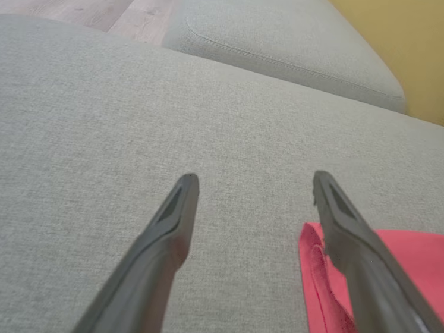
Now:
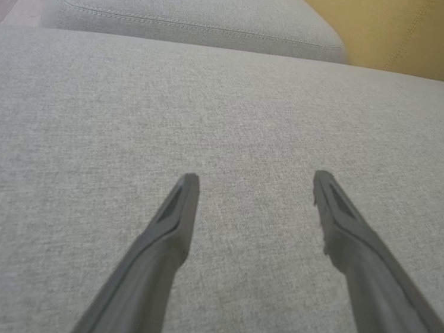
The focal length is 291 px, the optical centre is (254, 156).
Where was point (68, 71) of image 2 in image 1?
[218, 92]
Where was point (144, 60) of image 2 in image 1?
[261, 91]
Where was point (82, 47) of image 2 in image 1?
[222, 75]
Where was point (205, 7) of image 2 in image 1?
[294, 49]
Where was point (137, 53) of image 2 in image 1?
[256, 85]
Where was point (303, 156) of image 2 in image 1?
[368, 178]
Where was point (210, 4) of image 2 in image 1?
[298, 47]
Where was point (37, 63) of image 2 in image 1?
[199, 84]
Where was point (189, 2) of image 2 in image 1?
[282, 44]
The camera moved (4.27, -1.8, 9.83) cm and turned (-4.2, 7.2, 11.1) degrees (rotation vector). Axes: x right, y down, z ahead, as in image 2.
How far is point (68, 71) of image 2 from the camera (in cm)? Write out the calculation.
In image 1: (218, 92)
Lens distortion: small
Corrected for the turn = (218, 92) rotated by (4.2, -7.2, -11.1) degrees = (165, 79)
Disparity in x = 165 - 68 = 97 px
Pixels from centre = 165 - 254 = -89 px
Depth = (focal length * move right - pixels from centre * move ahead) / disparity = (291 * 4.27 - (-89) * 9.83) / 97 = (1242.57 - (-874.87)) / 97 = 2117.44 / 97 = 21.8 cm
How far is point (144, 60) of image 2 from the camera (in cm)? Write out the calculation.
In image 1: (261, 91)
Lens distortion: small
Corrected for the turn = (261, 91) rotated by (4.2, -7.2, -11.1) degrees = (209, 71)
Disparity in x = 209 - 144 = 65 px
Pixels from centre = 209 - 254 = -45 px
Depth = (focal length * move right - pixels from centre * move ahead) / disparity = (291 * 4.27 - (-45) * 9.83) / 65 = (1242.57 - (-442.35)) / 65 = 1684.92 / 65 = 25.9 cm
